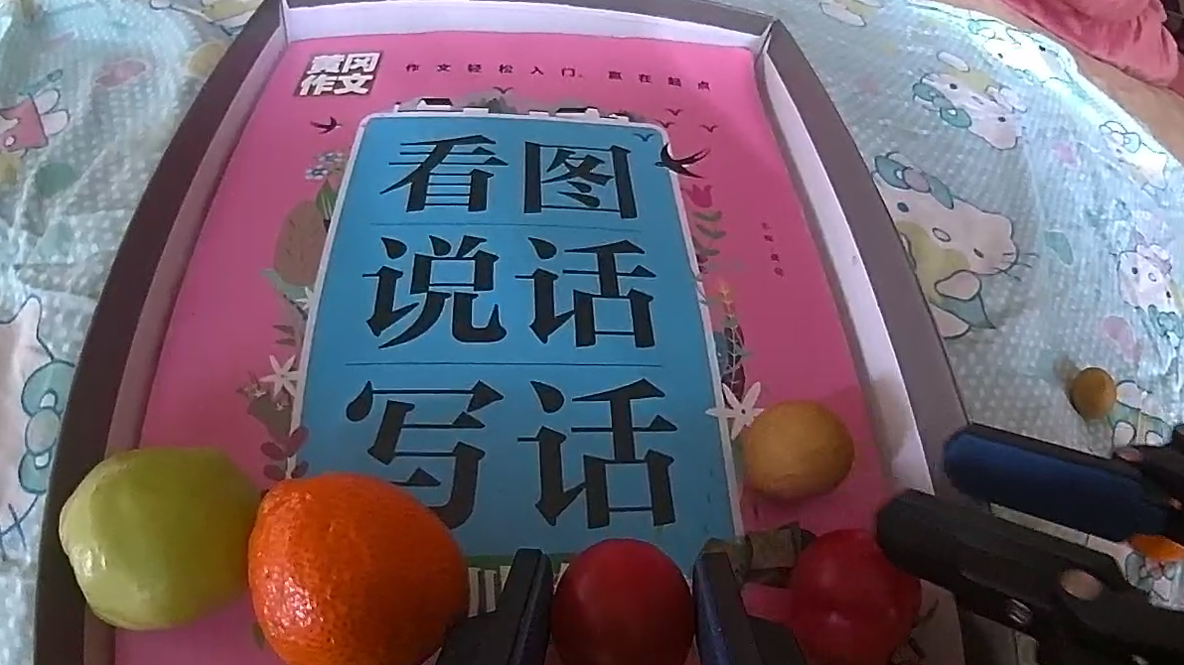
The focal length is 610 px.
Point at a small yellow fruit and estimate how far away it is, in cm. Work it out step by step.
Location: (798, 450)
Opposite edges: (742, 463), (852, 436)
Apparent size = sqrt((852 - 742)^2 + (463 - 436)^2) = 113 px
Actual size: about 2.9 cm
Distance from the camera = focal length * actual size / apparent size = 610 * 2.9 / 113 = 15.7 cm
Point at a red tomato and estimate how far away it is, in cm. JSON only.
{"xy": [622, 611], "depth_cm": 10.8}
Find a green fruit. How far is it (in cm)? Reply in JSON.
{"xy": [150, 537], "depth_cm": 8.8}
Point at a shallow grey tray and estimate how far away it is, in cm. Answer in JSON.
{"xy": [850, 150], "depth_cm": 19.5}
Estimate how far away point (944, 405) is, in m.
0.156
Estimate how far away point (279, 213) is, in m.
0.164
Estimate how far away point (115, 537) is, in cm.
8.4
